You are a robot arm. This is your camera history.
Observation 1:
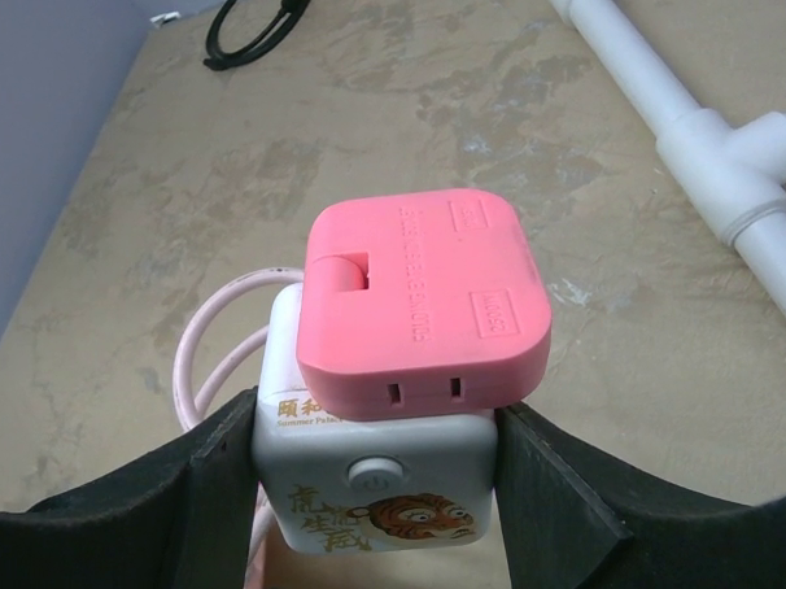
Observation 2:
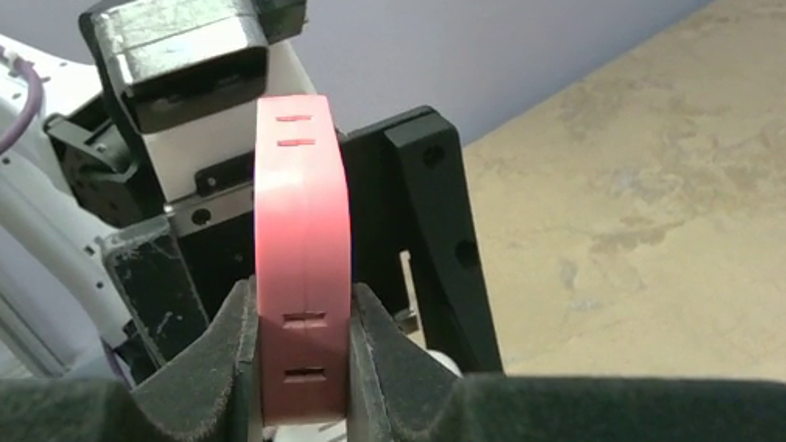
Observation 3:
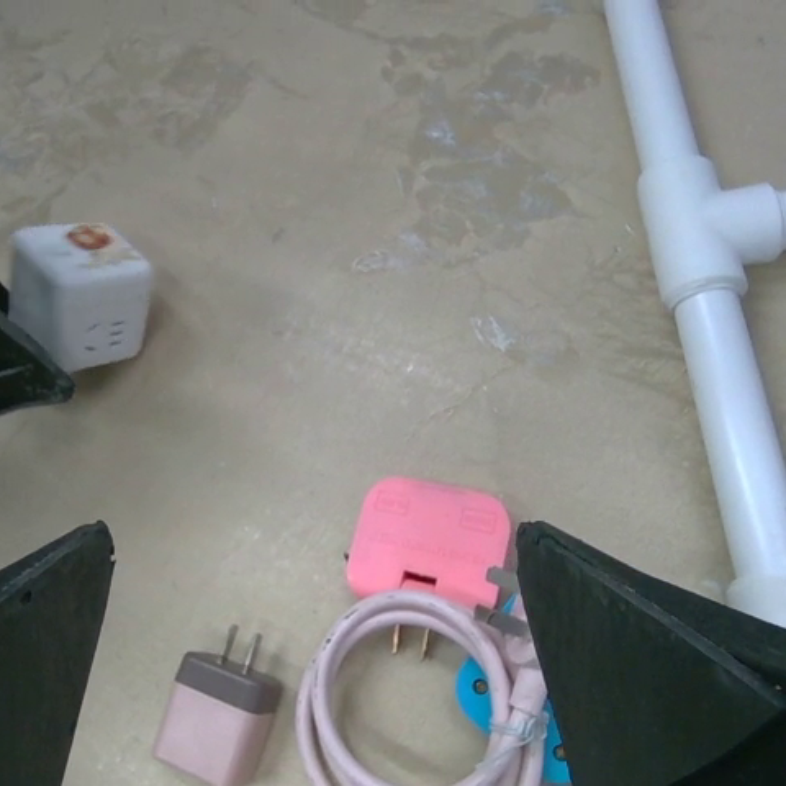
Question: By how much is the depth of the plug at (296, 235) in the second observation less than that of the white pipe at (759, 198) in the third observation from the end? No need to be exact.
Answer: 0.13m

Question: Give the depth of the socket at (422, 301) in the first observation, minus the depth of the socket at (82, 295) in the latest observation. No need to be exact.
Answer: -0.22m

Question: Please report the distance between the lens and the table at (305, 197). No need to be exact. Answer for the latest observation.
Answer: about 0.41m

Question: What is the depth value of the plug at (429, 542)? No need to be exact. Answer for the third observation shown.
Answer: about 0.30m

